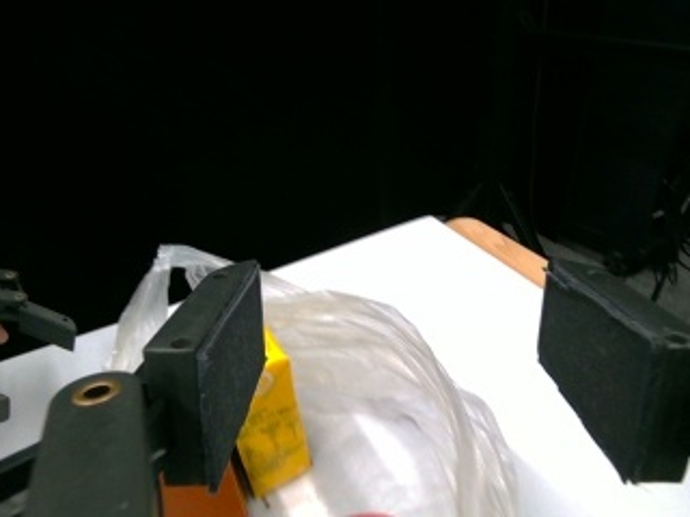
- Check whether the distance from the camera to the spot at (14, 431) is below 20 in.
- Yes
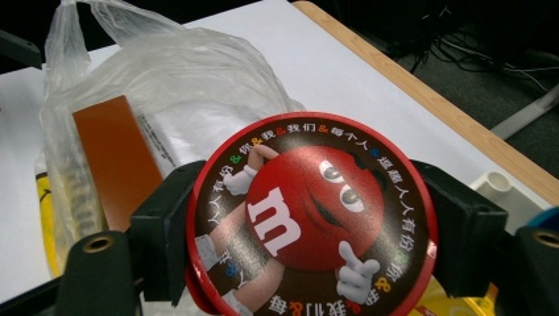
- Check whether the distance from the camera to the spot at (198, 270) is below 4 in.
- Yes
